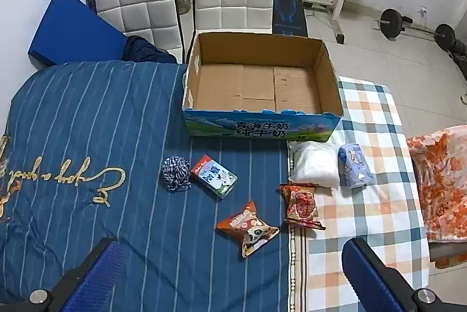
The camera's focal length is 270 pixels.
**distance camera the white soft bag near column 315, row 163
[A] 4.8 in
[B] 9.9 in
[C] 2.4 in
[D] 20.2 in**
D

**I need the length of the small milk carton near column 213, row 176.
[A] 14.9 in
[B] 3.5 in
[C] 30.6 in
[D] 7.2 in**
B

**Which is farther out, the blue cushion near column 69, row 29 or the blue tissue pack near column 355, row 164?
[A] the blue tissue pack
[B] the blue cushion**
B

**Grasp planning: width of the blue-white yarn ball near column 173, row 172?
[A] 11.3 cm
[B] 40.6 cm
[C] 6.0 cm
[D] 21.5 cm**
C

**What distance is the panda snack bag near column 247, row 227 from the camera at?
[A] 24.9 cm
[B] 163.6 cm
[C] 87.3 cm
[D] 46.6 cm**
D

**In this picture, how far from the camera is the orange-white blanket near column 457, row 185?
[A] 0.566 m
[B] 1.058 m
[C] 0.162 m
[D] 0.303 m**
A

